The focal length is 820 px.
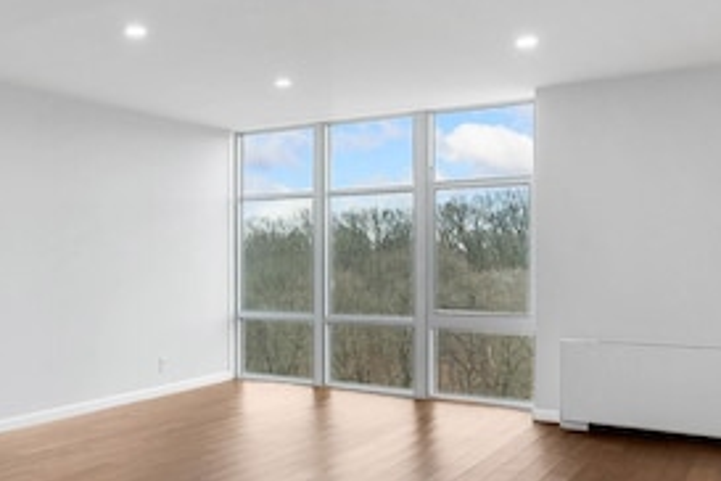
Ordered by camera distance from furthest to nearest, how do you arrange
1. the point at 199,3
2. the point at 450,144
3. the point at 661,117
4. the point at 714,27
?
the point at 450,144
the point at 661,117
the point at 714,27
the point at 199,3

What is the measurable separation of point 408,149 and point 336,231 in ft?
3.54

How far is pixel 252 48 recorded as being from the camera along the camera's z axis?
17.6ft

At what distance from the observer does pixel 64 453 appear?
5.16 m

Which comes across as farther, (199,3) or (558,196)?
(558,196)

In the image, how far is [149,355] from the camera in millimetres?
7433

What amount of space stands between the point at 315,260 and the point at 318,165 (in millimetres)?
976

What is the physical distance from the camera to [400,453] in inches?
220

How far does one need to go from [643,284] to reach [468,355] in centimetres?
171

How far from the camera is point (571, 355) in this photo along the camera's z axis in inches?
265

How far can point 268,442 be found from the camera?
18.9ft

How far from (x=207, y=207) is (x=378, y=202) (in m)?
1.74

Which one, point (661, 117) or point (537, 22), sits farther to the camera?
point (661, 117)

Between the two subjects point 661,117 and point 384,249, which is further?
point 384,249

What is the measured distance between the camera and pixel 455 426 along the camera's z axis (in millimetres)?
6581

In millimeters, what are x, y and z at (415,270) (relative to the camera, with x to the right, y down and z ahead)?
(463, 297, 7960)

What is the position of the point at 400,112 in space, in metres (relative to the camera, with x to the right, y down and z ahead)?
(0.30, -1.16, 7.82)

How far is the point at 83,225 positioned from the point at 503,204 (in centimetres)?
370

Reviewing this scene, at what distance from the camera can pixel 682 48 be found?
5922 millimetres

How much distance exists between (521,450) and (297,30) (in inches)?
125

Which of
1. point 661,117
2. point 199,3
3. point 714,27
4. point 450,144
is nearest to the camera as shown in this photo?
point 199,3

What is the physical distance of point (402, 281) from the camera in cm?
808

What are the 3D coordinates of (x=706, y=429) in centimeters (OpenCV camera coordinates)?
(235, 135, 636)
